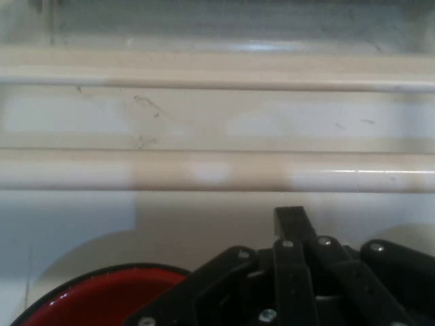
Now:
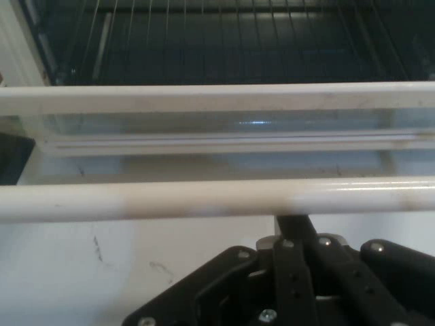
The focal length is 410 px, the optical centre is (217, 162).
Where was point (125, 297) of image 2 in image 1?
[106, 129]
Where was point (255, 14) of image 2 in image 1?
out of view
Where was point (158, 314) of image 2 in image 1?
on the gripper
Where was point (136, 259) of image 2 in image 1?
[120, 93]
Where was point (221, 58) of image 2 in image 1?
out of view
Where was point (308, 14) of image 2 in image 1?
out of view
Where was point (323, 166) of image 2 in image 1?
[335, 10]
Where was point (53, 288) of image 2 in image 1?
[26, 116]
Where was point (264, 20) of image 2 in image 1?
out of view
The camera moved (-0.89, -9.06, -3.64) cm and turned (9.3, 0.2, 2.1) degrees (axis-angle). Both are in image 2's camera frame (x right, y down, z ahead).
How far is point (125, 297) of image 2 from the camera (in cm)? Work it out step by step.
Same point in image 1: (106, 129)
Lens distortion: small
Corrected for the turn = (106, 129) rotated by (-9.3, -0.2, -2.1) degrees = (104, 200)
Parallax in y = 200 - 297 = -97 px
Pixels from centre = 200 - 162 = 38 px
Depth = (focal length · move down - pixels from centre · move ahead) / parallax = (410 · (-9.06) - 38 · (-3.64)) / (-97) = (-3714.6 - (-138.32)) / (-97) = -3576.28 / (-97) = 36.9 cm
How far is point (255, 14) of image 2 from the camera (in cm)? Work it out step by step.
Same point in image 1: out of view, so can't triangulate
Depth by eye ≈ 59.2 cm
